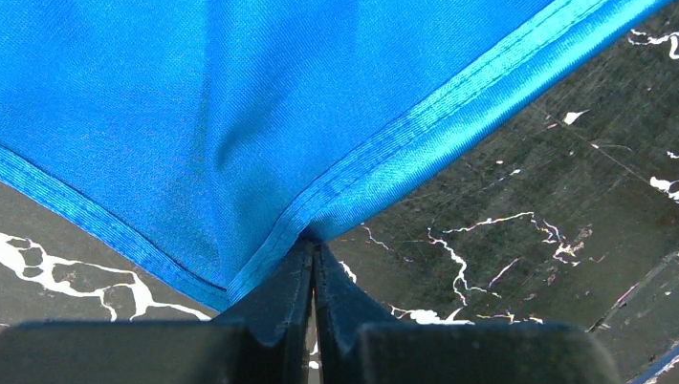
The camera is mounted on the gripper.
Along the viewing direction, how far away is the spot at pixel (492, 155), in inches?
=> Approximately 5.8in.
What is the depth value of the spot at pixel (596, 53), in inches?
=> Approximately 5.0in.
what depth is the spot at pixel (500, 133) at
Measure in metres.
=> Approximately 0.143m.
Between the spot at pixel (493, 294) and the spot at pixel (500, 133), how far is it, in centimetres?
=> Approximately 7.7cm.
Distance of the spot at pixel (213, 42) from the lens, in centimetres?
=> Approximately 10.6cm.
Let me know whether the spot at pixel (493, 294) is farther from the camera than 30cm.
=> No.
